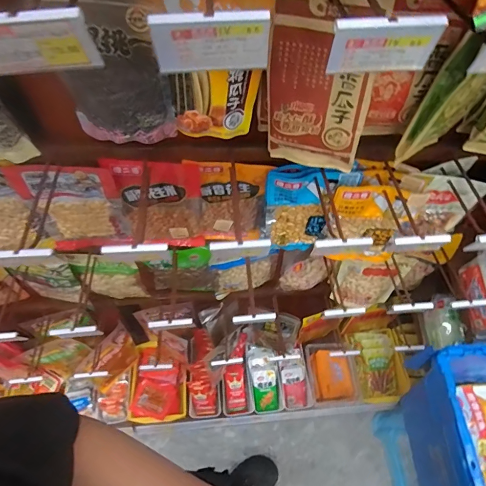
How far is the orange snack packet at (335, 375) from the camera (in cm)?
119.5
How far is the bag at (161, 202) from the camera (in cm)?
69.2
